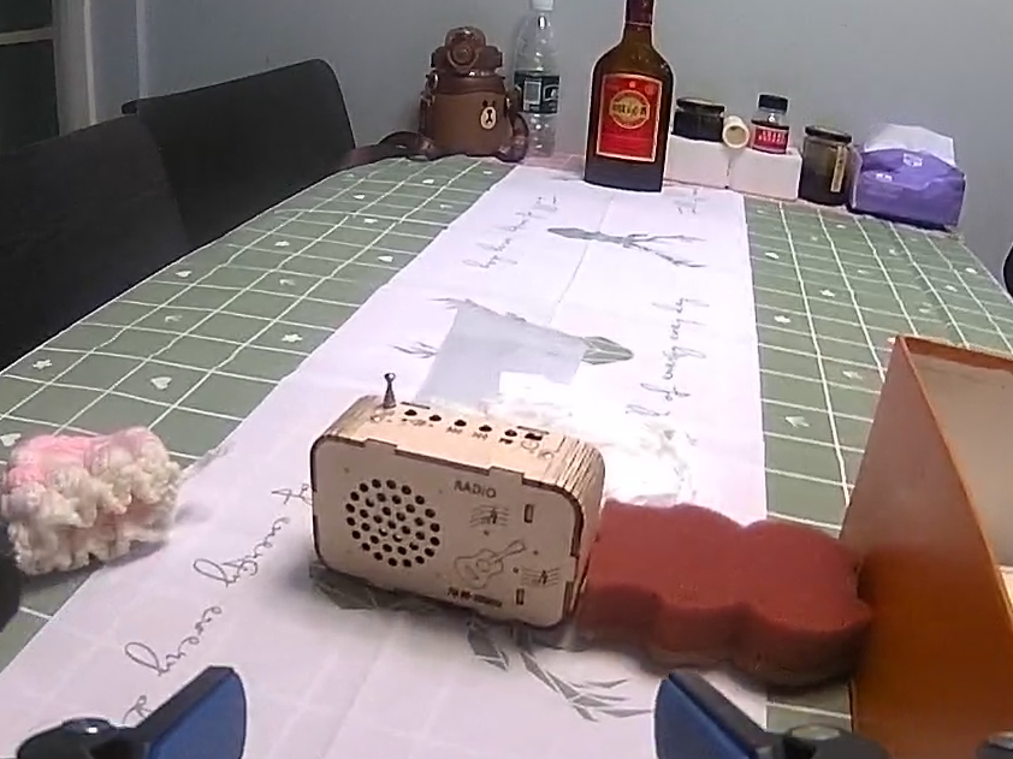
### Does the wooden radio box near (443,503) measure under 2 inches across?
No.

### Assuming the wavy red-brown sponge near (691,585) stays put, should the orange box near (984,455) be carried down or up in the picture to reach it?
Down.

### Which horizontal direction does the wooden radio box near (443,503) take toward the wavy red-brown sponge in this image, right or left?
Right.

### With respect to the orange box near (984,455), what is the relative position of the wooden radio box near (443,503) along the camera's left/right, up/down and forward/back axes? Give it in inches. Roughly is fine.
10 inches to the left, 1 inch down, 1 inch back.

